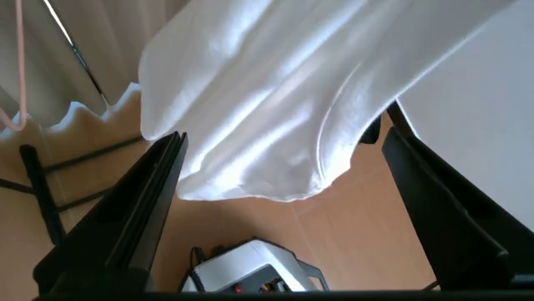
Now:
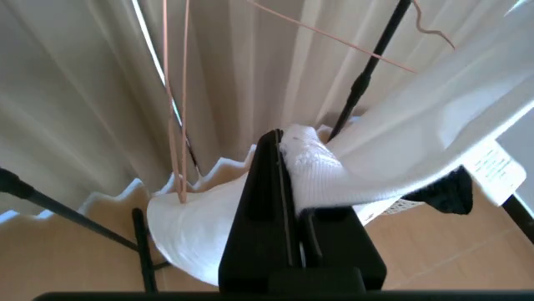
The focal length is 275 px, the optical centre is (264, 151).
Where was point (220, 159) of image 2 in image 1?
[131, 84]
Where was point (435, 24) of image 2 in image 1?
out of view
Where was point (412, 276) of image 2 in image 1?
[324, 199]
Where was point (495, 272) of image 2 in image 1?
[387, 191]
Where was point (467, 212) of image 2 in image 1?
[374, 142]
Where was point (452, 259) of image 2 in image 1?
[357, 182]
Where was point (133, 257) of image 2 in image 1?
[28, 200]
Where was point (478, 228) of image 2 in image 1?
[380, 156]
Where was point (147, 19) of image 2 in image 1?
out of view
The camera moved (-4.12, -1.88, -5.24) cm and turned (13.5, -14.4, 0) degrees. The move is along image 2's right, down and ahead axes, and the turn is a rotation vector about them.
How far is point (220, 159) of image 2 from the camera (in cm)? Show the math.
Match in image 1: (131, 84)
Lens distortion: small
Without the rotation = (131, 84) rotated by (-13.5, 14.4, 0) degrees = (211, 153)
Shift in x = 211 - 220 = -9 px, too small to triangulate
Estimated depth: about 146.9 cm
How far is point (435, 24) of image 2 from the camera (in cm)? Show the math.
Match in image 1: out of view, so can't triangulate
Estimated depth: about 108.5 cm
